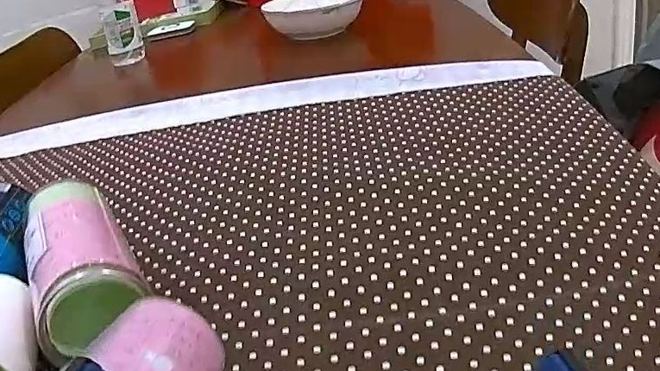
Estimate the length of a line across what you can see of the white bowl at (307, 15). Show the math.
Real size: about 14.8 cm
Edge pixels: (268, 23), (361, 7)
Size in the image = sqrt((361 - 268)^2 + (23 - 7)^2) = 94 px
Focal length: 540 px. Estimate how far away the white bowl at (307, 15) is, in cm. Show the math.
Depth = focal length * real size / size in the image = 540 * 14.8 / 94 = 85.0 cm
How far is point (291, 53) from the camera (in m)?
0.751
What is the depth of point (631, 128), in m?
0.621
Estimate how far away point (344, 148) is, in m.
0.462
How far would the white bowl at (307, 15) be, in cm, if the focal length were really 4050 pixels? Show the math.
Depth = focal length * real size / size in the image = 4050 * 14.8 / 94 = 637.7 cm
